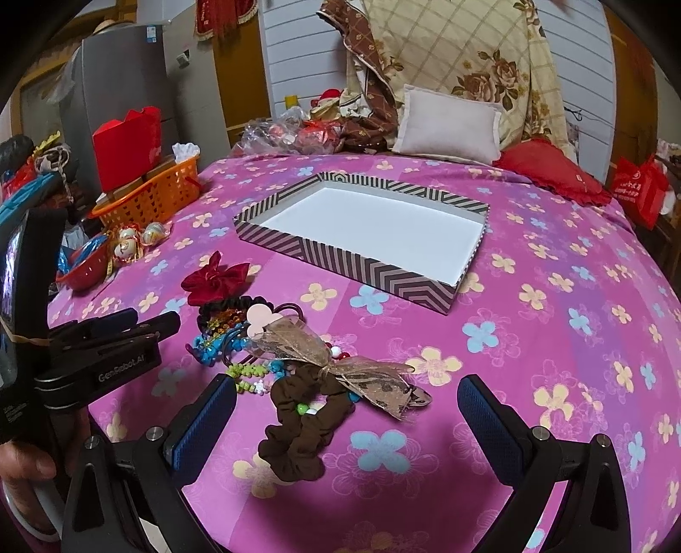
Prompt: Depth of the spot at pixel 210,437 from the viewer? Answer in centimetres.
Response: around 7.9 centimetres

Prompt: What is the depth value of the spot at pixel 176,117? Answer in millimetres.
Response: around 1193 millimetres

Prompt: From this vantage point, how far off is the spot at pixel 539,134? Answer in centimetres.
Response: around 66.5 centimetres

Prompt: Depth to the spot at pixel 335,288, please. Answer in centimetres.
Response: around 28.3 centimetres

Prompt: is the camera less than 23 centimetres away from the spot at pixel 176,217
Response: no

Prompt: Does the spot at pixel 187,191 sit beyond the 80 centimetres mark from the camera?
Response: no

